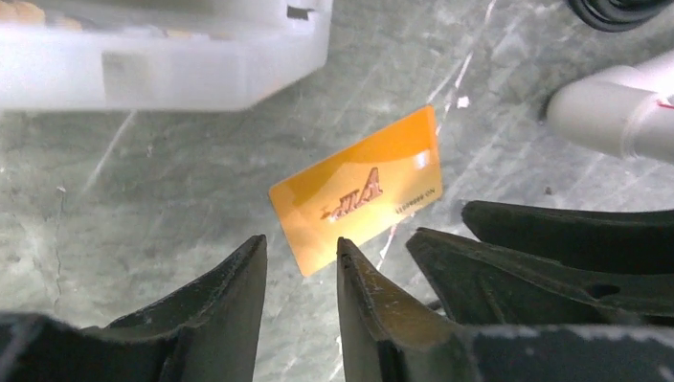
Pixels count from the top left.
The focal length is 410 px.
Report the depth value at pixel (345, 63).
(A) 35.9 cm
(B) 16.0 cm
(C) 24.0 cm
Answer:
(B) 16.0 cm
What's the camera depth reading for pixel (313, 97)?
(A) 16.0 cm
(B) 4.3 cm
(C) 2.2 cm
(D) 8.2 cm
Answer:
(A) 16.0 cm
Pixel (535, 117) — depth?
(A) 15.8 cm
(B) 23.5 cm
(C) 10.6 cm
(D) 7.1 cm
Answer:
(B) 23.5 cm
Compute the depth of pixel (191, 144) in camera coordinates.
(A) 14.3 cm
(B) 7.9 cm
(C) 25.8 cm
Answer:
(A) 14.3 cm
